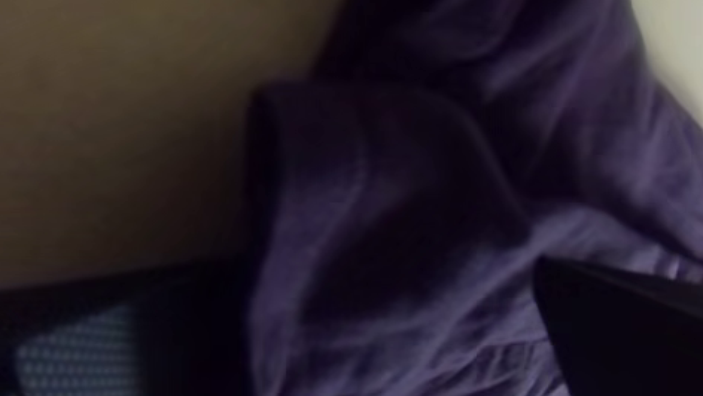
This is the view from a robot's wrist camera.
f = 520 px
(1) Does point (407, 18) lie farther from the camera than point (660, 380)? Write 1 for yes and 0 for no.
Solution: 1
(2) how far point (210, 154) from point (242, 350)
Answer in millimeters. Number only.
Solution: 36
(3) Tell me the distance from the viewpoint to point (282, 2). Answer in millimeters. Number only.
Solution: 85
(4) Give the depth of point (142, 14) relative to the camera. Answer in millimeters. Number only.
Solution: 73
